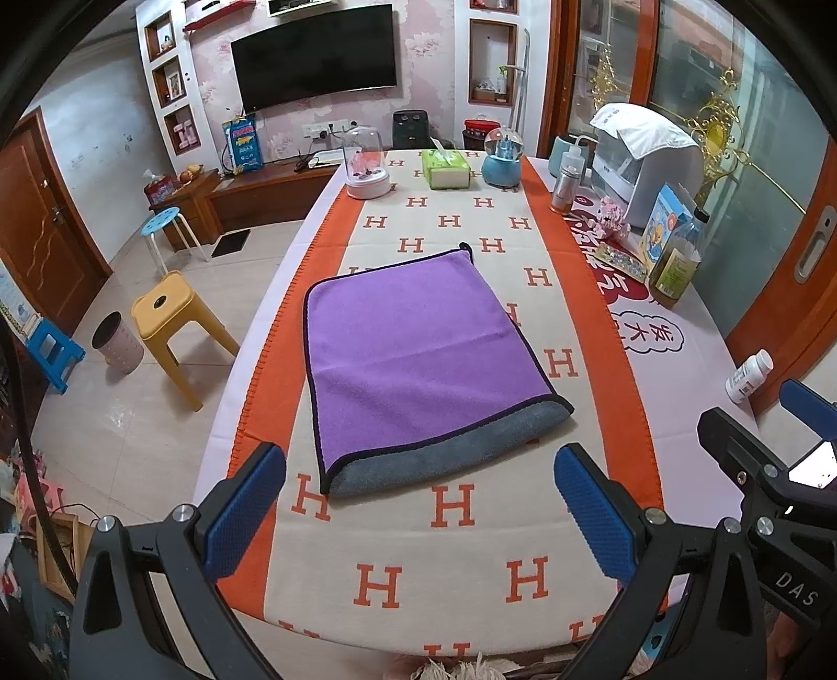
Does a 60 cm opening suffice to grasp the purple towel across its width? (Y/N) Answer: Y.
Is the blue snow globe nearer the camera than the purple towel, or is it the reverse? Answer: The purple towel.
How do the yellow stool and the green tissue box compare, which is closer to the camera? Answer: The green tissue box.
